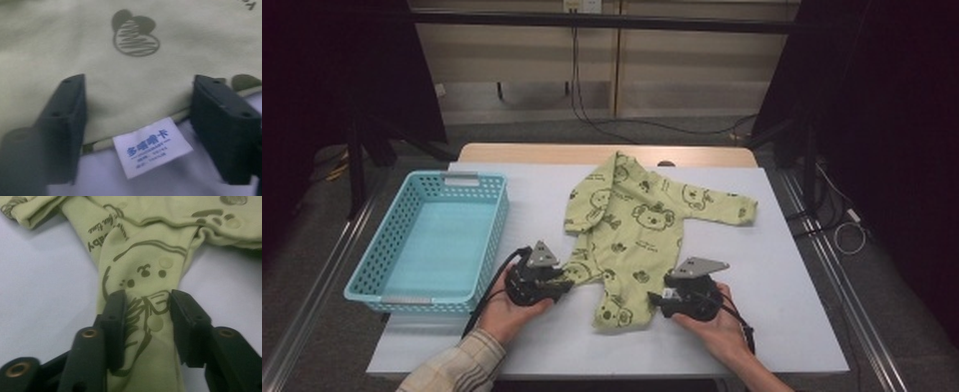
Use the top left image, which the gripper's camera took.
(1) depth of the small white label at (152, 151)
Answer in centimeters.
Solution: Around 8.1 cm.
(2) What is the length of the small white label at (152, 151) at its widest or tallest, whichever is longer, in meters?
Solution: About 0.023 m.
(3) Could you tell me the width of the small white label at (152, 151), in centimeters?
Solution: Just about 1.4 cm.
